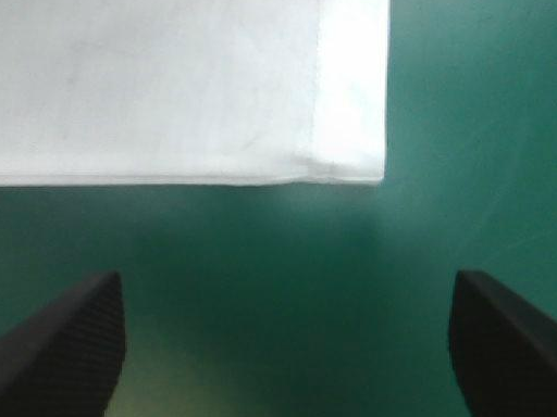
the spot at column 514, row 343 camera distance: 93 mm
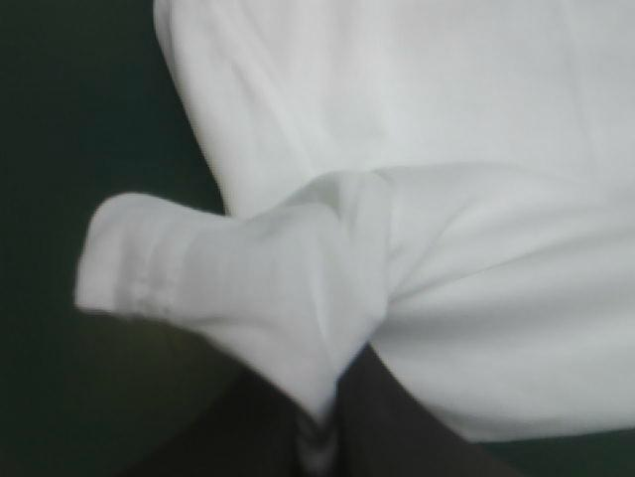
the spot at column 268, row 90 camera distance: 181 mm
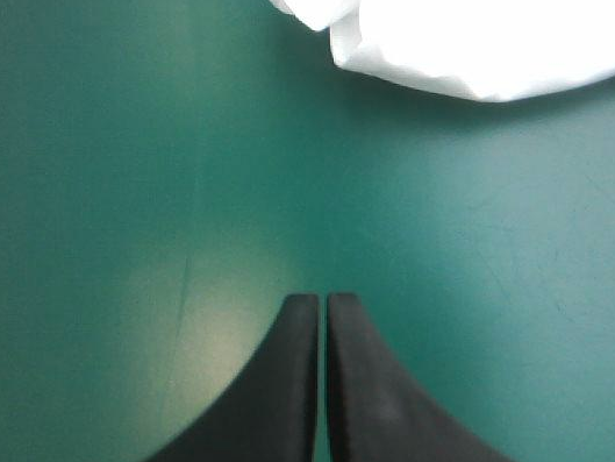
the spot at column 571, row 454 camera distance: 294 mm
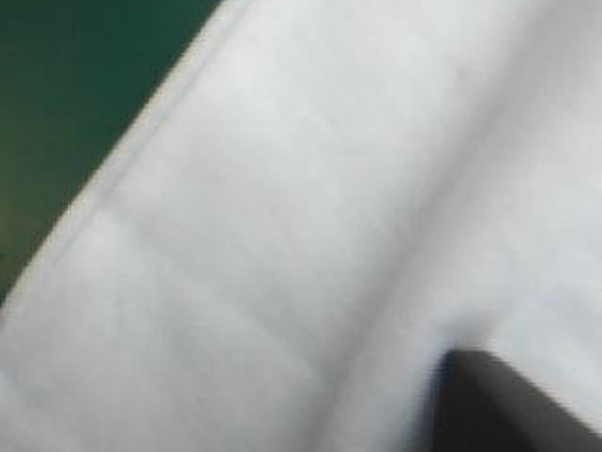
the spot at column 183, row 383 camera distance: 124 mm
